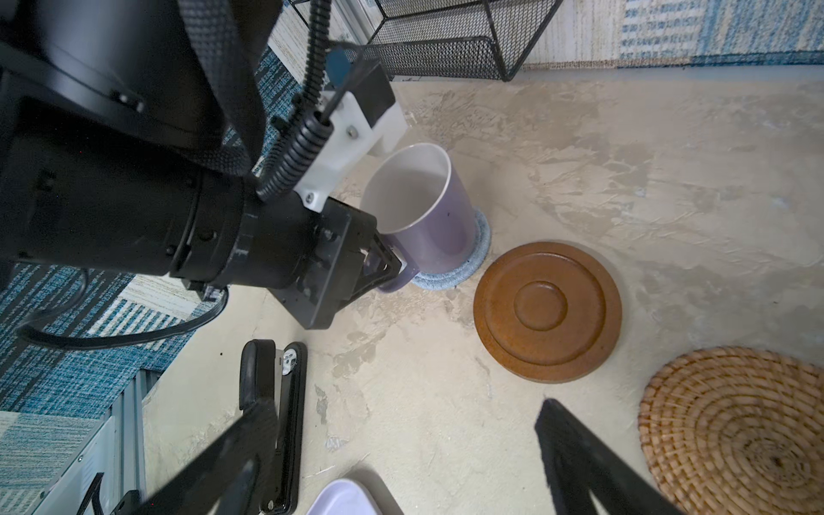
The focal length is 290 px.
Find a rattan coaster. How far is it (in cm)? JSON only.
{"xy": [731, 419], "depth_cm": 16.3}
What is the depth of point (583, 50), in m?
0.352
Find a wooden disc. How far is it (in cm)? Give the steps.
Pixel: (547, 299)
Opposite edges: (547, 242), (547, 382)
Span in the image = 382 − 242 = 140 px
True span ≈ 10.8 cm
Depth = focal length × true span ÷ span in the image = 290 × 10.8 ÷ 140 = 22.4 cm
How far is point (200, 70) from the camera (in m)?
0.091
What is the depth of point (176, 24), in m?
0.083
